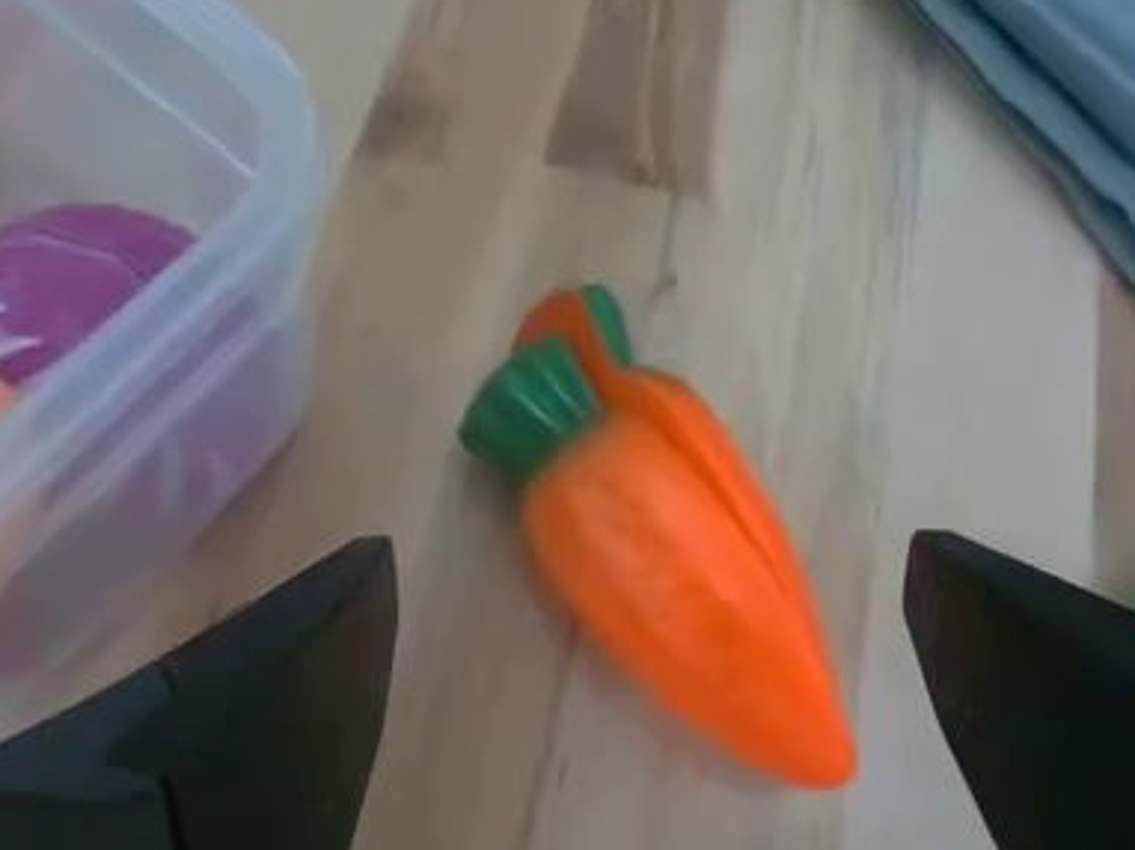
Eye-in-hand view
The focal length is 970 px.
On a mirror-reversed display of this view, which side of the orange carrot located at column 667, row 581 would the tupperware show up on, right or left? Right
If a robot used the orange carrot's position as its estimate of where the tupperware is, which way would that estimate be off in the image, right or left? Right
